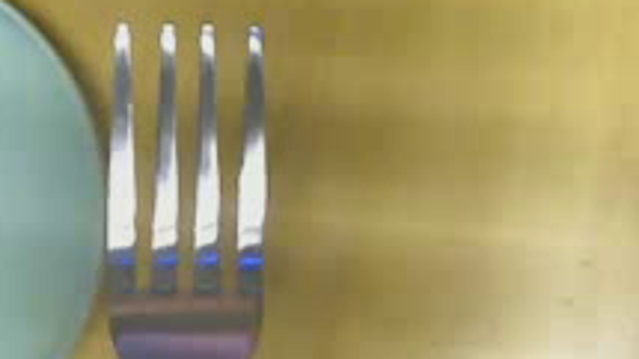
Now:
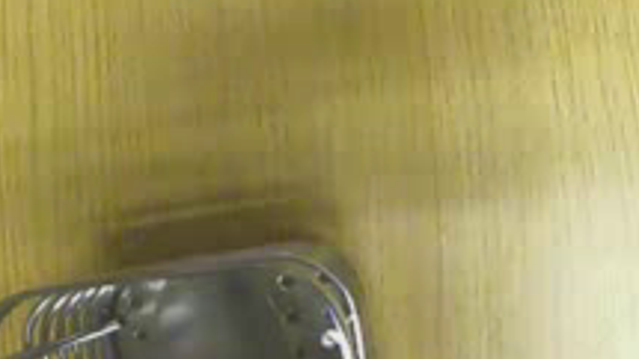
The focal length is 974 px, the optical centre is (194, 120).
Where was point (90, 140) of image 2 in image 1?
out of view
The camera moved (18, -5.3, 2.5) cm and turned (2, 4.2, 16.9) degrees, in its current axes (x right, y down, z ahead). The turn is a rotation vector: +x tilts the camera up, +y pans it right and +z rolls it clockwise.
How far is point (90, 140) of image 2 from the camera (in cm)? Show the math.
In image 1: out of view, so can't triangulate
Depth ~ 28.8 cm
